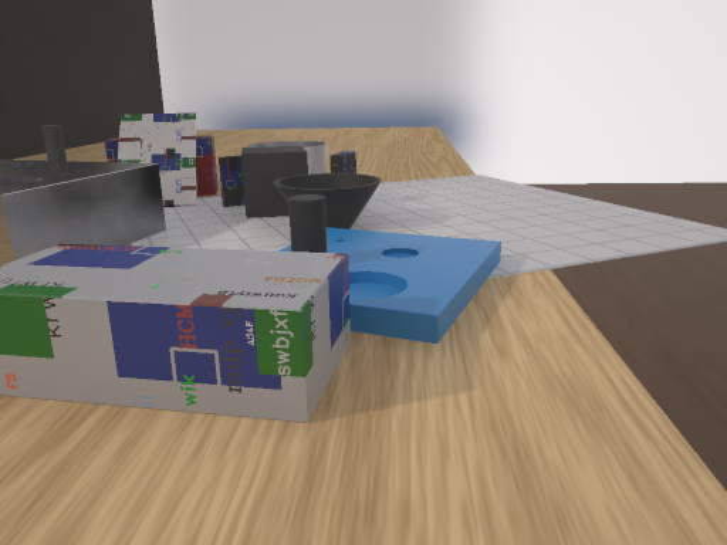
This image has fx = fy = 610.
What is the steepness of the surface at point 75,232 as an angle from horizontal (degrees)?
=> 90°
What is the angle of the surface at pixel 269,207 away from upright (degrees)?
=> 0°
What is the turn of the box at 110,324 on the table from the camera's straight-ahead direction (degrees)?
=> 79°
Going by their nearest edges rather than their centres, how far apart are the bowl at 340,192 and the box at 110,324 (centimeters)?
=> 19.0 cm
